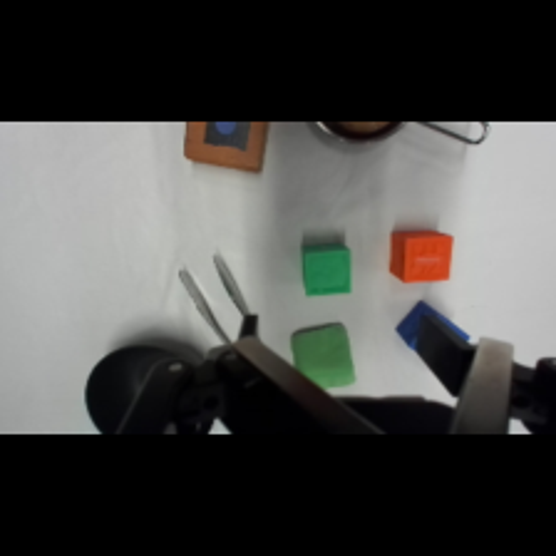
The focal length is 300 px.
[INFO] the green block located at (326, 266) width across: 55 mm
[INFO] range the green block located at (326, 266) to the red block located at (420, 256): 114 mm
